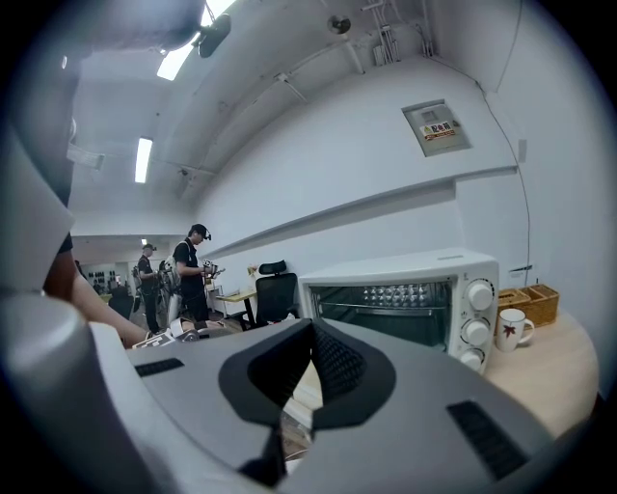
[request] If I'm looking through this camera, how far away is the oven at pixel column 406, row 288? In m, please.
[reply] Around 0.424 m.
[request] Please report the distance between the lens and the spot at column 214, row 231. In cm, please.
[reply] Around 271.9 cm.
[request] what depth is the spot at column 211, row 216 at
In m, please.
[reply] Around 2.788 m.
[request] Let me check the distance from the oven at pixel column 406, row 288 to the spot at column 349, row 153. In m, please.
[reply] Around 1.302 m.
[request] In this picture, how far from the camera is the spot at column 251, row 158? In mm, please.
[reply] Around 2004 mm.
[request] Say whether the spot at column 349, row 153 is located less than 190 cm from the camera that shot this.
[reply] Yes.
